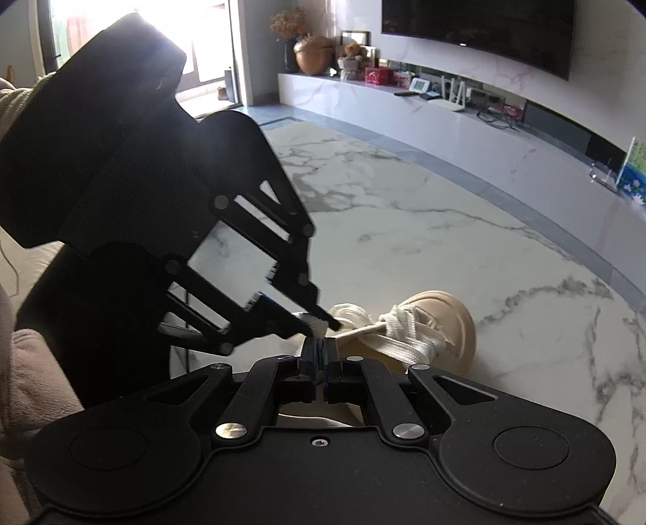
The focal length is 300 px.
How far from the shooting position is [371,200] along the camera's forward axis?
1.664 ft

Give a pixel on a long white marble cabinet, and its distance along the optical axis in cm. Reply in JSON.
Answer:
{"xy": [504, 133], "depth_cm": 114.7}

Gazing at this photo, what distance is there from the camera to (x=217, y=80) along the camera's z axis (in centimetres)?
274.9

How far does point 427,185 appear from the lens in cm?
54.6

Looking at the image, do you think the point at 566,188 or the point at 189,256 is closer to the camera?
the point at 189,256

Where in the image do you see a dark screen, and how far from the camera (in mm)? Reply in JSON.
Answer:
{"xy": [477, 36], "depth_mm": 1031}

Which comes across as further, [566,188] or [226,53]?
[226,53]

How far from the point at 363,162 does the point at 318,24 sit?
2215 mm

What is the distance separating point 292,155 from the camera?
0.650 m

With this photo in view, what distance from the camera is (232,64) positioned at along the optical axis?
224.4cm

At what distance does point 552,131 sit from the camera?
1.120m

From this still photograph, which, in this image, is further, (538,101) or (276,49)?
(276,49)

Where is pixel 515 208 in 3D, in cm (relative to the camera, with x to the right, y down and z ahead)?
(92.4, -29.9, 119.8)

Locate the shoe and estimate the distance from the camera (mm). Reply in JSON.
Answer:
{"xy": [451, 318], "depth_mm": 261}

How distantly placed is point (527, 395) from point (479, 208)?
35.6cm

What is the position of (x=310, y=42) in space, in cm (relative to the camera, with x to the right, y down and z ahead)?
(-7.7, -173.7, 180.2)

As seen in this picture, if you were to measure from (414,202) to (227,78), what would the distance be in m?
2.827

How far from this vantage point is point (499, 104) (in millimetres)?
1267

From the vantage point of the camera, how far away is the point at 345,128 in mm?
1875

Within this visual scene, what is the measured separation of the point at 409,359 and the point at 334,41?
2.482m

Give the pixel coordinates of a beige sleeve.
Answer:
[28, 387]
